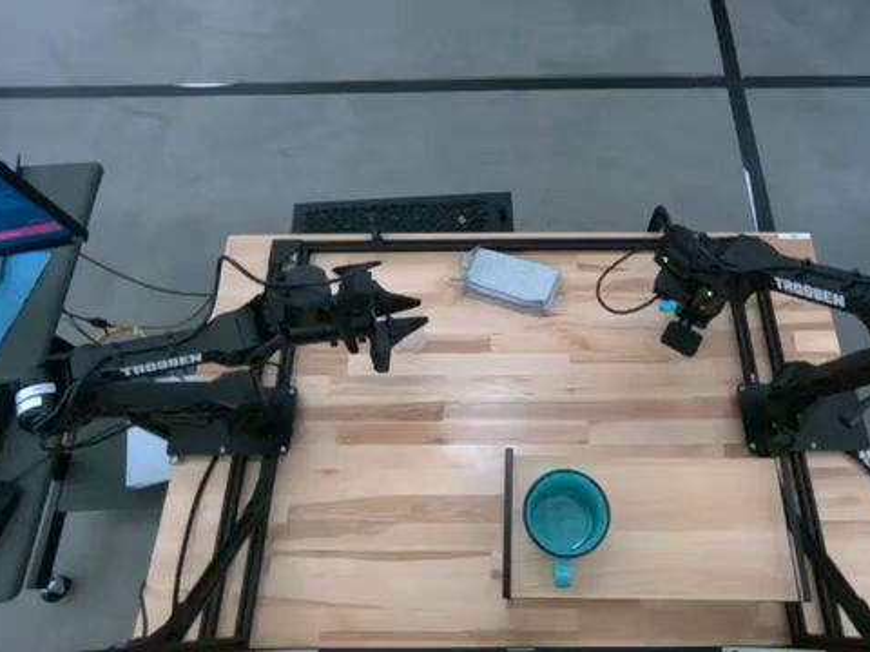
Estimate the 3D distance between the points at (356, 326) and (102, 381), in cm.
31.4
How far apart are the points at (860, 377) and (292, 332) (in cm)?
77.5
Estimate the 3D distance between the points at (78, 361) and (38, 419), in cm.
8.9
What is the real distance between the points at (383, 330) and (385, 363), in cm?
4.6
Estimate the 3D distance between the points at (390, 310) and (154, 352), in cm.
32.4
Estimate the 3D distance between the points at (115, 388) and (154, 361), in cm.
11.1
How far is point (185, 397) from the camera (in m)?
0.844
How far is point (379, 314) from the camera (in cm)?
91.1
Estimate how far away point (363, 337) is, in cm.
86.4
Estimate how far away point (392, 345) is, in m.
0.801
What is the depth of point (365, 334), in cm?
85.5
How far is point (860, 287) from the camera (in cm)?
69.1
